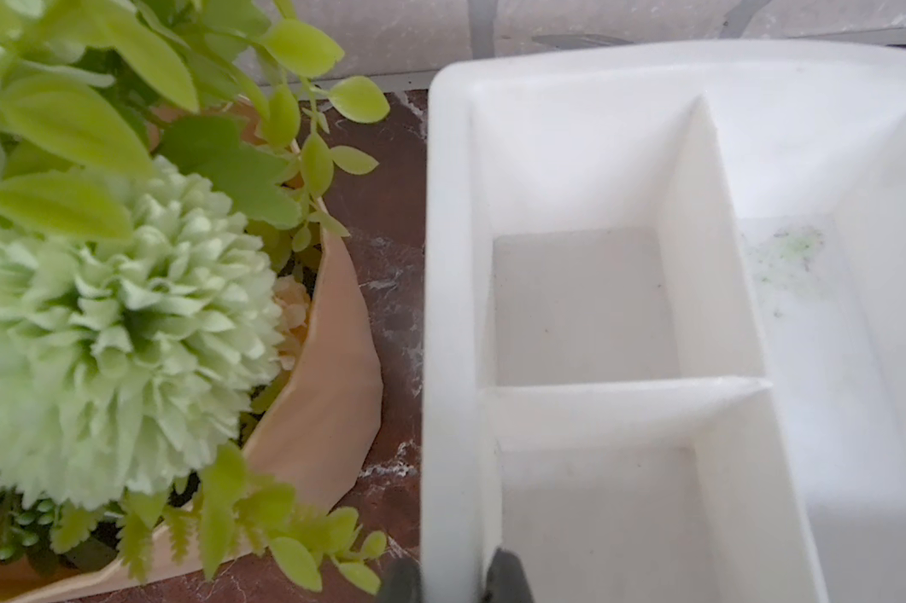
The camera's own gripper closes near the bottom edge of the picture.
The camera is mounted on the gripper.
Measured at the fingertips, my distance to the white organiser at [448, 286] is five centimetres.
